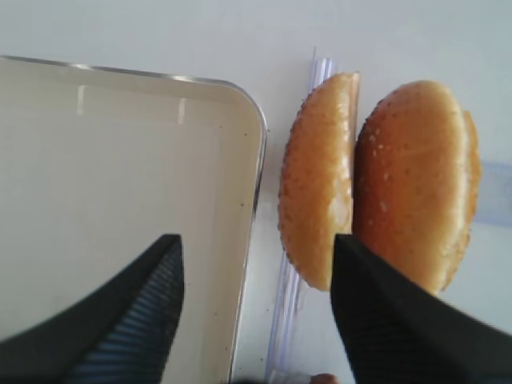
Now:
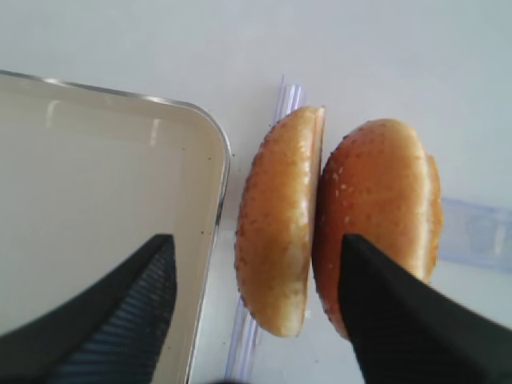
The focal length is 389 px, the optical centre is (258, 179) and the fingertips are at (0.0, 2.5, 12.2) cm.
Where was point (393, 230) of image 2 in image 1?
[432, 180]
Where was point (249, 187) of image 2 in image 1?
[290, 150]
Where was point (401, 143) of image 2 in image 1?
[436, 100]
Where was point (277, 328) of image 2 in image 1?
[323, 279]
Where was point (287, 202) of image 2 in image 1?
[328, 159]
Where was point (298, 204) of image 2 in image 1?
[339, 160]
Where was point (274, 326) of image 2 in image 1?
[320, 277]
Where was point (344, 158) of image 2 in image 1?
[380, 120]
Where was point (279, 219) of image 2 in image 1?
[322, 176]
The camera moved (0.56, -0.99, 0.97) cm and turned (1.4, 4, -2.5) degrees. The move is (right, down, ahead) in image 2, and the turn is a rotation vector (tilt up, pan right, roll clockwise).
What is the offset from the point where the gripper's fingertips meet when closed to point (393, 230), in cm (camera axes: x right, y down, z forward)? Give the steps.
Same point in image 1: (432, 180)
Lens distortion: small
Corrected for the turn = (432, 180) rotated by (-1.4, -4, 2.5) degrees = (400, 196)
Shift in y = 196 - 230 = -34 px
Pixels from centre = 196 - 179 = 17 px
Depth = (focal length * move down - pixels from centre * move ahead) / shift = (389 * (-0.99) - 17 * 0.97) / (-34) = (-385.11 - 16.49) / (-34) = -401.6 / (-34) = 11.8 cm
Right of the camera = (x - centre x) * depth / focal length = (393 - 258) * 11.8 / 389 = 4.1 cm
Down from the camera = (y - centre y) * depth / focal length = (230 - 179) * 11.8 / 389 = 1.5 cm
From the fingertips = (right, down, depth) - fingertips = (4.1, 1.5, 11.8) - (0.0, 2.5, 12.2) = (4.1, -1.0, -0.4) cm
Between the fingers? maybe
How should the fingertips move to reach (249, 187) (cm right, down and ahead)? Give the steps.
Same point in image 1: (290, 150)
Lens distortion: small
Corrected for the turn = (290, 150) rotated by (-1.4, -4, 2.5) degrees = (264, 160)
Shift in y = 160 - 187 = -27 px
Pixels from centre = 160 - 179 = -19 px
Depth = (focal length * move down - pixels from centre * move ahead) / shift = (389 * (-0.99) - (-19) * 0.97) / (-27) = (-385.11 - (-18.43)) / (-27) = -366.68 / (-27) = 13.6 cm
Right of the camera = (x - centre x) * depth / focal length = (249 - 258) * 13.6 / 389 = -0.3 cm
Down from the camera = (y - centre y) * depth / focal length = (187 - 179) * 13.6 / 389 = 0.3 cm
From the fingertips = (right, down, depth) - fingertips = (-0.3, 0.3, 13.6) - (0.0, 2.5, 12.2) = (-0.3, -2.2, 1.4) cm
Between the fingers? no
